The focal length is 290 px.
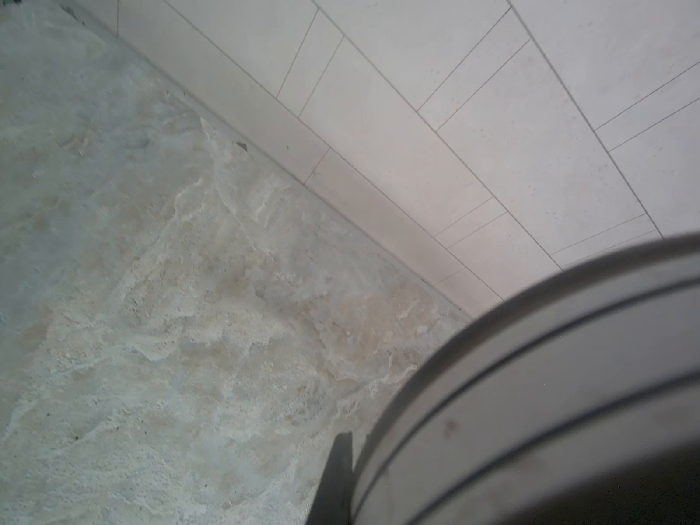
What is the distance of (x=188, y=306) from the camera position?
0.318 metres

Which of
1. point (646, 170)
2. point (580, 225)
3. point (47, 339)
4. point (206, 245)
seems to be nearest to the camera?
point (47, 339)

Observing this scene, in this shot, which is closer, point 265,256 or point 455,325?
point 265,256

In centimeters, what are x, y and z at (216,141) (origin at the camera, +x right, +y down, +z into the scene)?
(-19.1, -16.1, 43.0)

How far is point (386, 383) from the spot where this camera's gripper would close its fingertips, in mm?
365

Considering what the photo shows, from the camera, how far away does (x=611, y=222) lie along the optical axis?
0.443m

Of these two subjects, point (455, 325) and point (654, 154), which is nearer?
point (654, 154)

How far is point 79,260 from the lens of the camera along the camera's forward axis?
0.916 feet

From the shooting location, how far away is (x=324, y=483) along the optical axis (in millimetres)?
73

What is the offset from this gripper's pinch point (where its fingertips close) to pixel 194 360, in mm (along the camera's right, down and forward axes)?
(-161, 39, 208)

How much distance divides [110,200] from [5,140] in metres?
0.091

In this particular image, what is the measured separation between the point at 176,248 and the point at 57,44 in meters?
0.260

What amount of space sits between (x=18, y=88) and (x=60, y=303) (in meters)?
0.223

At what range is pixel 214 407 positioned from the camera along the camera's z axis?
0.292 m

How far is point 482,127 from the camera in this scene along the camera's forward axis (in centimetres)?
39.8

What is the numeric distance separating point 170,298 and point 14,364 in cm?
11.7

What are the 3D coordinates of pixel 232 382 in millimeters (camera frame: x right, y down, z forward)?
(-127, 121, 311)

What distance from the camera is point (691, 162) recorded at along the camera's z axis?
0.365 metres

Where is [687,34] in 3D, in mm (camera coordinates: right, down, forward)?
(328, -206, 294)

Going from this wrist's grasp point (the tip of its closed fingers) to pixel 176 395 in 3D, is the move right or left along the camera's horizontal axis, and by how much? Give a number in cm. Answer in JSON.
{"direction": "left", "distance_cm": 16.7}

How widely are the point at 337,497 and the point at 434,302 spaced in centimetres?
54.8

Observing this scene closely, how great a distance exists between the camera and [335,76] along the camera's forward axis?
39.9cm

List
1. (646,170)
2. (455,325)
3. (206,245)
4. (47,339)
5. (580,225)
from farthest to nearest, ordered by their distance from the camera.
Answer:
(455,325) > (580,225) > (646,170) > (206,245) > (47,339)

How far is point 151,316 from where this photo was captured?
0.963 ft

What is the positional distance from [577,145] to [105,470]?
59.6 centimetres

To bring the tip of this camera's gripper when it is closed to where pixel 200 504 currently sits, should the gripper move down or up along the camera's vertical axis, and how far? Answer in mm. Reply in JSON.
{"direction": "down", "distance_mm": 149}

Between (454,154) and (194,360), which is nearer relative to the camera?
(194,360)
